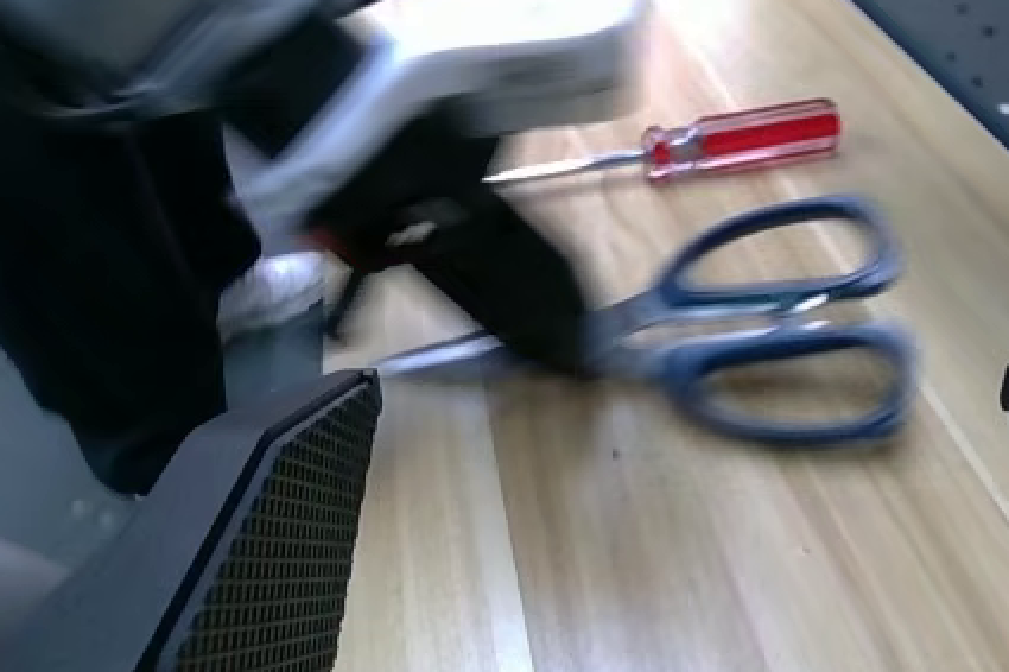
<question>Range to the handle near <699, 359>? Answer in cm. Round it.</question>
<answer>About 31 cm</answer>
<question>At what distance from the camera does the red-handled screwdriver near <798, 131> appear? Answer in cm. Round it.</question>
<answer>About 40 cm</answer>
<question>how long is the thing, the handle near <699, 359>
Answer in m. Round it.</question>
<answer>About 0.08 m</answer>
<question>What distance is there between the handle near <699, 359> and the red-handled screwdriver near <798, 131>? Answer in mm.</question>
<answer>About 141 mm</answer>
